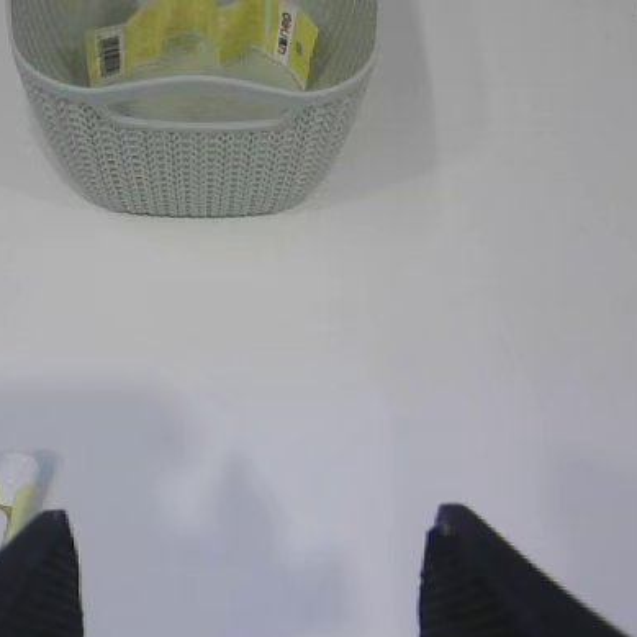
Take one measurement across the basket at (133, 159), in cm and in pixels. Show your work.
True span: about 13.2 cm
Opposite edges: (33, 108), (357, 108)
Span in the image = 357 - 33 = 324 px
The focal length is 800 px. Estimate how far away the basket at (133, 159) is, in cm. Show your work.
Distance from the camera = focal length * true span / span in the image = 800 * 13.2 / 324 = 32.6 cm
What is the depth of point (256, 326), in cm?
36.3
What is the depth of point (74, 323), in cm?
35.9
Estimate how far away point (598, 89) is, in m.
0.444
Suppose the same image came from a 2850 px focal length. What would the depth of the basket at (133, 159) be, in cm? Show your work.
Distance from the camera = focal length * true span / span in the image = 2850 * 13.2 / 324 = 116.1 cm
